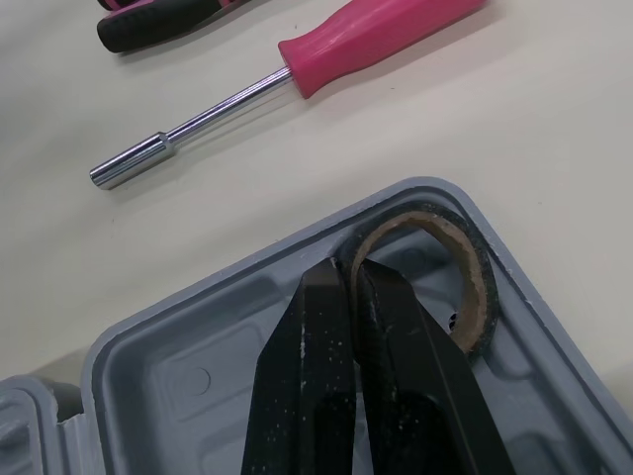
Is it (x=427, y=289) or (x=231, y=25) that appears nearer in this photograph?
(x=427, y=289)

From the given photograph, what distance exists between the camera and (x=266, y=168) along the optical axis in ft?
0.478

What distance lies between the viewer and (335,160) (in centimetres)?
14.1

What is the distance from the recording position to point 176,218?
147mm

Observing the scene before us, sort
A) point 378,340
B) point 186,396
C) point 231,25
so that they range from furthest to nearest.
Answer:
1. point 231,25
2. point 186,396
3. point 378,340

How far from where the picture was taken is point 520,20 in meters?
0.145

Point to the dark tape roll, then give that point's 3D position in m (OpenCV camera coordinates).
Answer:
(469, 287), at (0.036, 0.011, 0.092)

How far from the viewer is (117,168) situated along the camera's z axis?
151 millimetres

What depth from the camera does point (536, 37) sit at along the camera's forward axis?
14.1cm

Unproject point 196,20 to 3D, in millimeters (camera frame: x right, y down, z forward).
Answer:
(-56, -100, 174)

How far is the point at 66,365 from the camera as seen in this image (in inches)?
5.31

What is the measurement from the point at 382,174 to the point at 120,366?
10.2 centimetres

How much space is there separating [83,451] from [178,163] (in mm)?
102

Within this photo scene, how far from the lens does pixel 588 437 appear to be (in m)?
0.082

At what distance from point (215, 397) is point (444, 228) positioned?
0.081 meters

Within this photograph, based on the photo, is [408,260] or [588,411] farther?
[408,260]

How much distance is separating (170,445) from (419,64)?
0.155 m

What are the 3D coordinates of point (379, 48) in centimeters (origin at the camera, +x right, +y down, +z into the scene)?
(2.2, -7.0, 14.2)
